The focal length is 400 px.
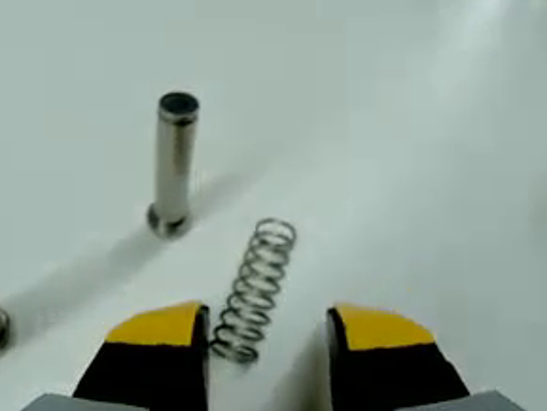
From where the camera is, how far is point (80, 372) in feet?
0.354

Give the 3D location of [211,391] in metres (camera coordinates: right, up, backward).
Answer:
(-0.019, -0.059, -0.116)

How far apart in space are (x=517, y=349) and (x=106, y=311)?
16.5 cm

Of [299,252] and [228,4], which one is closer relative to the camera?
[299,252]

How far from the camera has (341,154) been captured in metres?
0.195

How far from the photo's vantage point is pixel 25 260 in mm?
122

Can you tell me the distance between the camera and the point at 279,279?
147 mm

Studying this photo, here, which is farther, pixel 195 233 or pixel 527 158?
pixel 527 158

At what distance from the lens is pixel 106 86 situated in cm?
18.3

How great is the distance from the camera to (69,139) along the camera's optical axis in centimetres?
15.8

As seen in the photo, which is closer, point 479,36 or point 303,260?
point 303,260

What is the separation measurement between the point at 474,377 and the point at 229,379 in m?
0.094

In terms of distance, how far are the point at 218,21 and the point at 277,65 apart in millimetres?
58

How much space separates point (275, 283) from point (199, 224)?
0.036m

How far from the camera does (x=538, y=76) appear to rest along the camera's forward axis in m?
0.342

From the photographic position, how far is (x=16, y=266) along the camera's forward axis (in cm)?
12.0

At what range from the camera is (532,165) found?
0.767 ft

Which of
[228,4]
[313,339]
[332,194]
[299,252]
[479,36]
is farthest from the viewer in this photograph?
[479,36]

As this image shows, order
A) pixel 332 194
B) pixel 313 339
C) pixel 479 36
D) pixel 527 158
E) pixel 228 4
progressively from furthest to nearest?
1. pixel 479 36
2. pixel 228 4
3. pixel 527 158
4. pixel 332 194
5. pixel 313 339

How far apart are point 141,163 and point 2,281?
2.98 inches

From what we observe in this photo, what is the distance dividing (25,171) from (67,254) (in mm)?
44

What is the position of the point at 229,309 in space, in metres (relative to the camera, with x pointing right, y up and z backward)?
(-0.014, -0.036, -0.134)

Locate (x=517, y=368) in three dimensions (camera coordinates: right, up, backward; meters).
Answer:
(0.103, -0.076, -0.141)
